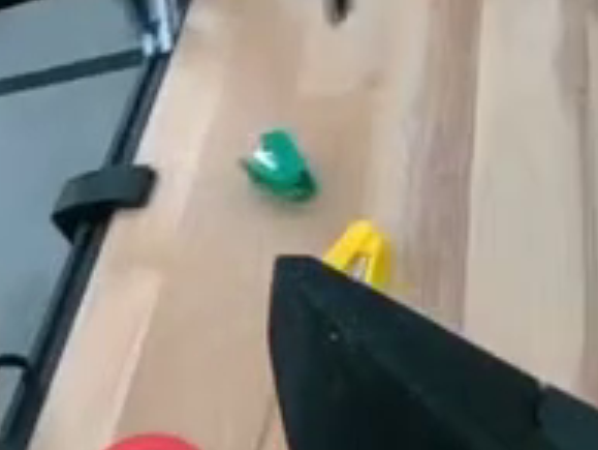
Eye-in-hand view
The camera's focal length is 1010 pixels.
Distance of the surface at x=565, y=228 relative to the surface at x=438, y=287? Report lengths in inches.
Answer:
2.1 in.
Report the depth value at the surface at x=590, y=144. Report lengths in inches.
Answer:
17.8 in.
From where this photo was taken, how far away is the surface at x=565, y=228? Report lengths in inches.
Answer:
16.8 in.
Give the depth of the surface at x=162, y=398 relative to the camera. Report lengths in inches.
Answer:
17.3 in.
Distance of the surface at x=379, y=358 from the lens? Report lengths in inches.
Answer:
3.3 in.
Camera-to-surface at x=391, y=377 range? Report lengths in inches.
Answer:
3.2 in.
